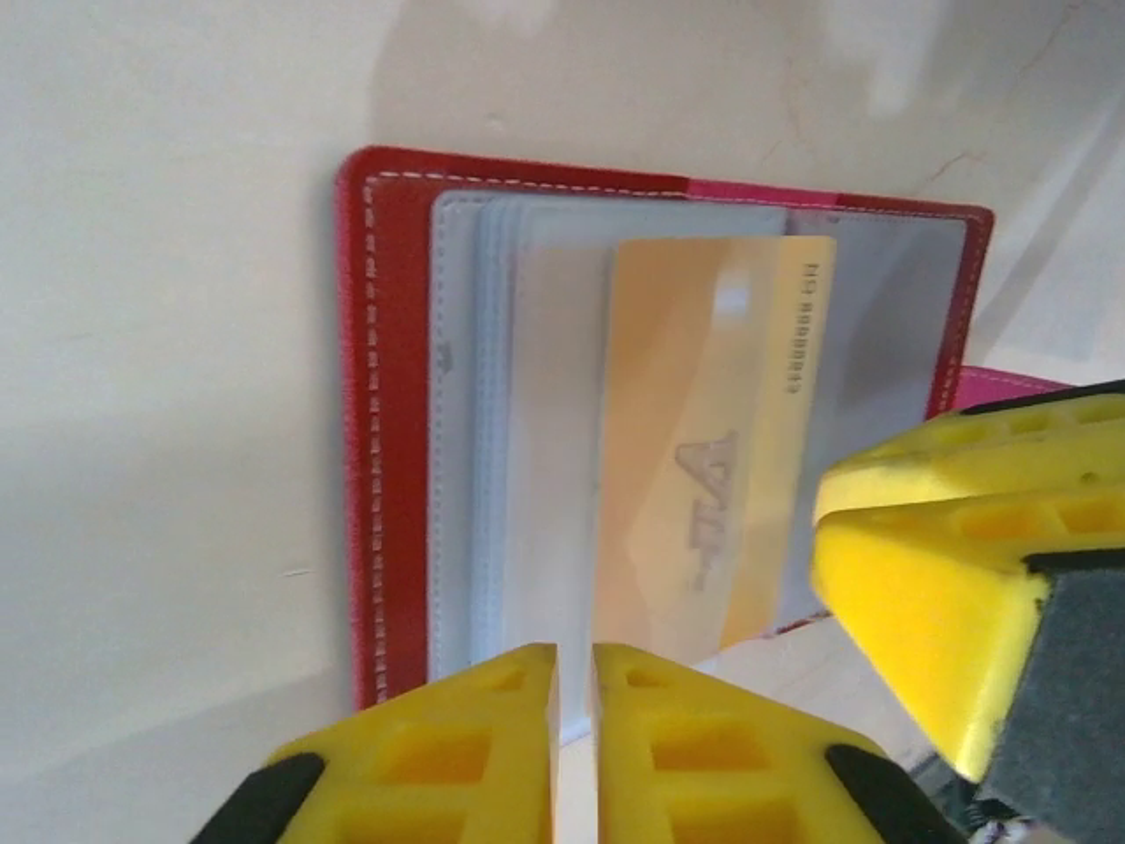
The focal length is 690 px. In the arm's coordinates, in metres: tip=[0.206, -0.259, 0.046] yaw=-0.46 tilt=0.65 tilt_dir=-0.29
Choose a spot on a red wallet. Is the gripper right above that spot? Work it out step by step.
Red wallet: at (396, 442)
Going straight down, the gripper lands at: (484, 597)
Error right in the picture ≈ -0.011 m
Error up in the picture ≈ 0.029 m
Picture right, in the arm's axes = (cos(yaw), sin(yaw)) = (cos(-0.46), sin(-0.46)) = (0.896, -0.444)
Picture up, in the arm's axes = (-sin(yaw), cos(yaw)) = (0.444, 0.896)
Move = error right * picture right + error up * picture up = -0.011 * (0.896, -0.444) + 0.029 * (0.444, 0.896) = (0.003, 0.031) m
New position = tip + move = (0.206, -0.259) + (0.003, 0.031) = (0.209, -0.228) m
Length of the move = sqrt(0.003^2 + 0.031^2) = 0.031 m
Lined up (within 0.02 m)? 0.031 >= 0.02, so no
